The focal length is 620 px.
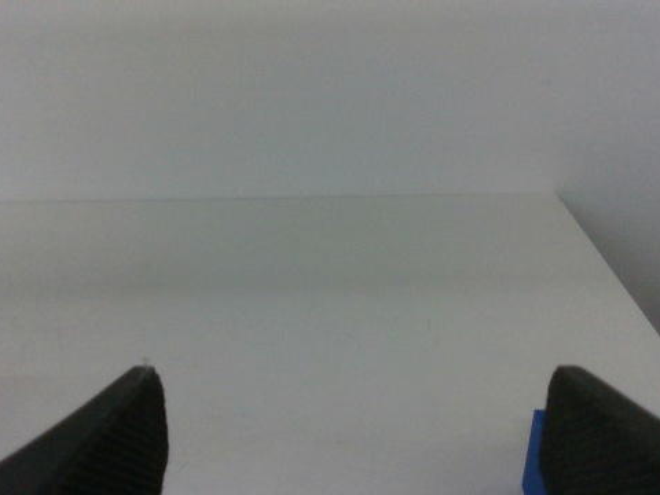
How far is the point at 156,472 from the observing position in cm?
11.2

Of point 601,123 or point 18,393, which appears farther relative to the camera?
point 601,123

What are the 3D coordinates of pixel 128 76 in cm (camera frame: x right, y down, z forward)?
(-19.3, -16.4, 59.4)

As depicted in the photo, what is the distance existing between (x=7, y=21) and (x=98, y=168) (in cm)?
15.6

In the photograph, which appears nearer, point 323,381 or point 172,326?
point 323,381

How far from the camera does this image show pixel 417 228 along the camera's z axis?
1.928ft

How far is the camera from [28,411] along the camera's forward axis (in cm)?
37.3

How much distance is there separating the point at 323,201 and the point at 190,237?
0.15 metres

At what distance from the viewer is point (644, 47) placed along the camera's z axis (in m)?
0.58

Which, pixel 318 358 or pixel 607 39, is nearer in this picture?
pixel 318 358

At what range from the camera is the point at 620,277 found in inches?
27.58

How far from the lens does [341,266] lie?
1.732ft

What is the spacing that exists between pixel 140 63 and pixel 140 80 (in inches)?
0.62

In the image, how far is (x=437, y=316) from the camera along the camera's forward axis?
45.8cm

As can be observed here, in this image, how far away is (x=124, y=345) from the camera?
43.2 cm

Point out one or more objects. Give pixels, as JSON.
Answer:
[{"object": "blue cube", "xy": [534, 457]}]

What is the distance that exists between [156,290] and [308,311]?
129 mm

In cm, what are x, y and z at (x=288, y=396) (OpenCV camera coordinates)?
(-2.6, 9.2, 38.2)
